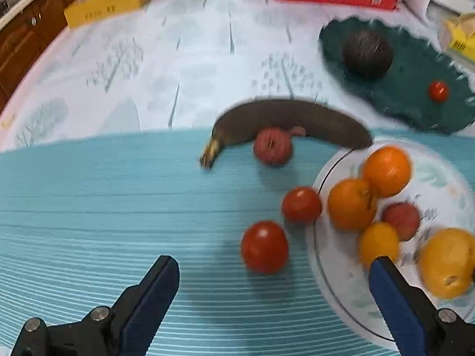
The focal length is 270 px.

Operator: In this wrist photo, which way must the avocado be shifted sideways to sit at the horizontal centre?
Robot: Left.
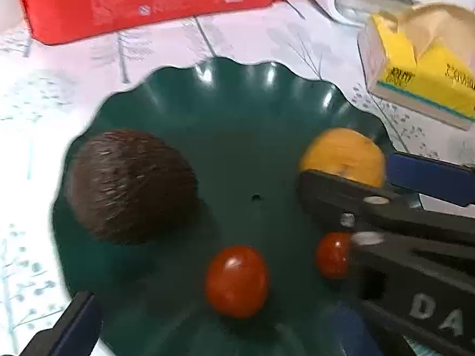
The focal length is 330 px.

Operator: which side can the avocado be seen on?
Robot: Left.
